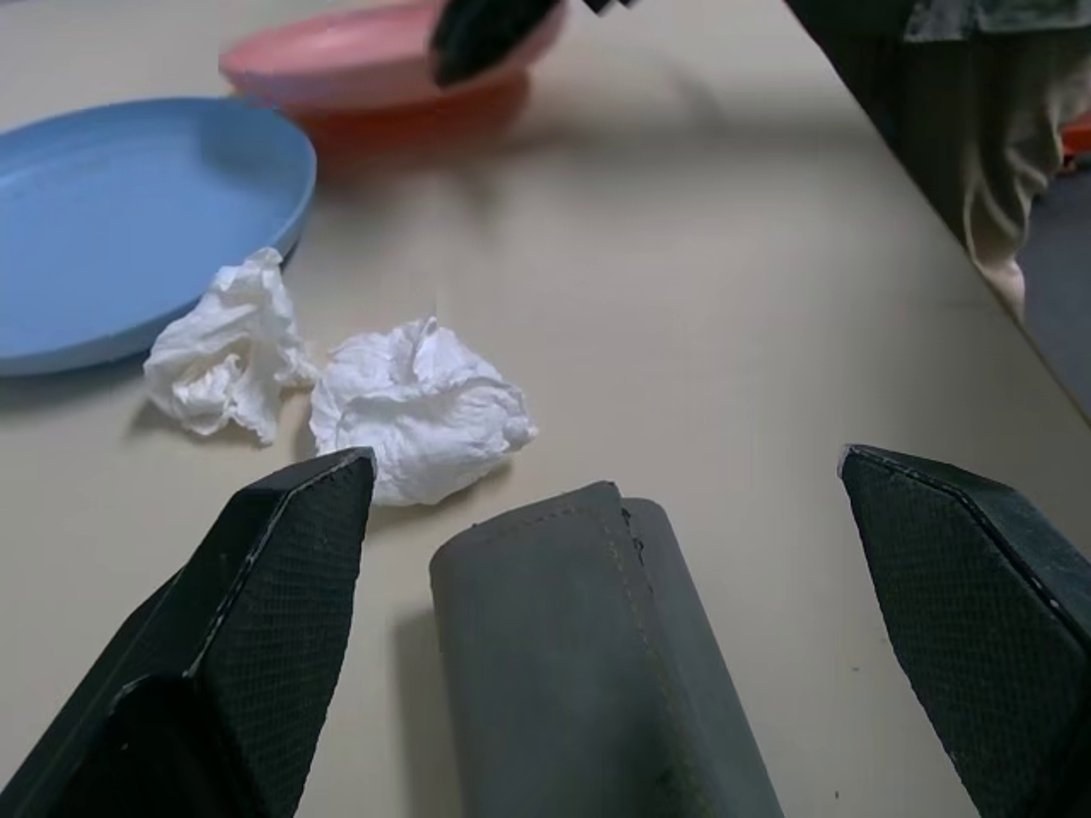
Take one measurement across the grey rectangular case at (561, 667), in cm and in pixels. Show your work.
True span ≈ 5.8 cm
Edge pixels: (447, 684), (718, 645)
Apparent span = √((718 − 447)² + (684 − 645)²) = 274 px
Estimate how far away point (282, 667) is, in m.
0.068
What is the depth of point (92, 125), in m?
0.352
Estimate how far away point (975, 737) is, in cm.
7.0
